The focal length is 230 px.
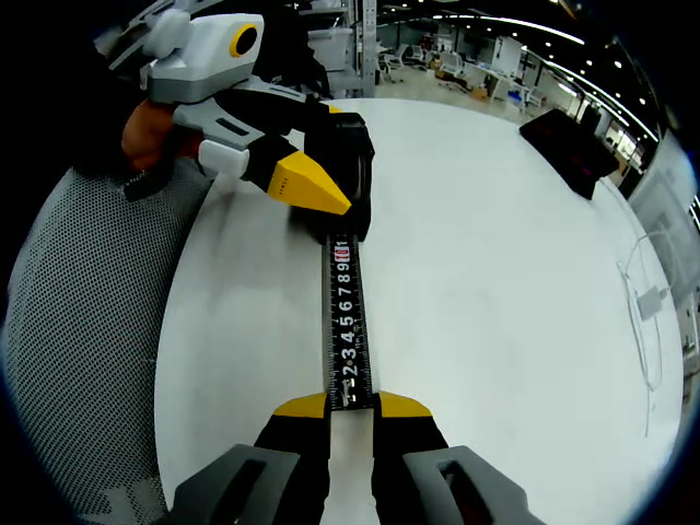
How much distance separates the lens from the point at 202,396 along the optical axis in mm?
116

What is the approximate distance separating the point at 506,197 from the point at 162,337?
0.362 metres

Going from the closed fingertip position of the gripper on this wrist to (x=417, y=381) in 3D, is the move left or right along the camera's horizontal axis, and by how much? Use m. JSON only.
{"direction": "right", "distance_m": 0.035}

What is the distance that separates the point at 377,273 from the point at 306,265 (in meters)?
0.052

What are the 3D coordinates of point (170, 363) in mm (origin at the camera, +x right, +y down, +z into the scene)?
(-136, 65, 125)

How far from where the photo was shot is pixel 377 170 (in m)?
0.241

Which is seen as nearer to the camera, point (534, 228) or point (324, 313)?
point (324, 313)

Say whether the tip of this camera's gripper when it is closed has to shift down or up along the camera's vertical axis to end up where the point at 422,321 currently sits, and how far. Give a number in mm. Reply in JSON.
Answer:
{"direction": "up", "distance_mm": 33}

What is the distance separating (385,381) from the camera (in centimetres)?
12.5

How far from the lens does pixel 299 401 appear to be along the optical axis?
87 mm

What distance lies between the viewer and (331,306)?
138 mm

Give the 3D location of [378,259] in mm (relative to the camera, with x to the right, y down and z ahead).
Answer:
(20, -13, 175)

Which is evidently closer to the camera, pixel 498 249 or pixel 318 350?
pixel 318 350

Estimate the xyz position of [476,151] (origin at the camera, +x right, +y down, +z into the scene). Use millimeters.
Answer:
(177, -179, 263)

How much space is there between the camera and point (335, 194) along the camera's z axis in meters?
0.134

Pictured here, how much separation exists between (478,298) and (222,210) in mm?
238

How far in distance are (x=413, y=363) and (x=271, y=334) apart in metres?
0.090

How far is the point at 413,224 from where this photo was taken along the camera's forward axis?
0.192 meters

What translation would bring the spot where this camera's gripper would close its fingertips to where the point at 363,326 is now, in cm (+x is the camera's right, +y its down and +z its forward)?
(0.2, -3.3, 0.5)

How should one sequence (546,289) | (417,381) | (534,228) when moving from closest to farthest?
1. (417,381)
2. (546,289)
3. (534,228)

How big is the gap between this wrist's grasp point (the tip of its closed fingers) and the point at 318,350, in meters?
0.031

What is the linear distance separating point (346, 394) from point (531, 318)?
0.147m

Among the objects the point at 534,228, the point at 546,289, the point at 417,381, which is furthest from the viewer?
the point at 534,228

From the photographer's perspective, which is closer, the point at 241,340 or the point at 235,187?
the point at 241,340

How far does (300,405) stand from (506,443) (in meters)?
0.136

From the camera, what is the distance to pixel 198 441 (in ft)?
0.328

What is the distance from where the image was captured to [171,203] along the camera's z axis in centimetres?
19.3
